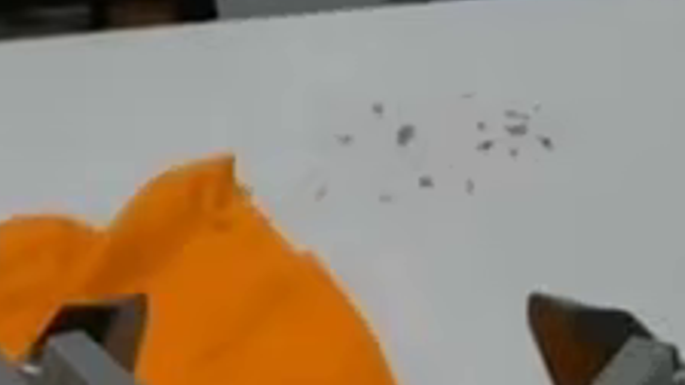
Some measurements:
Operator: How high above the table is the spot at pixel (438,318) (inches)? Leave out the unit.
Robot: 0.0
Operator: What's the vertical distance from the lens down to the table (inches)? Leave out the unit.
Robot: 10.9
